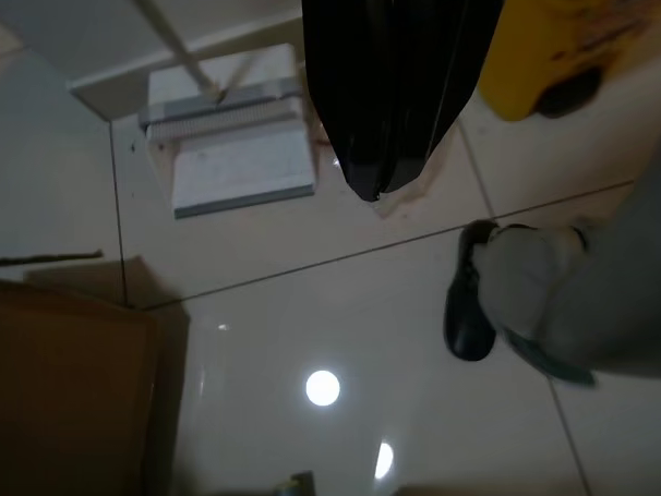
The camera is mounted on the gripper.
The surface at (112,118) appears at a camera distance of 69 cm.
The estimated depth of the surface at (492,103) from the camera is 63 cm.
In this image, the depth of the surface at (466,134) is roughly 64 cm.
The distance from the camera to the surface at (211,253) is 64 cm.
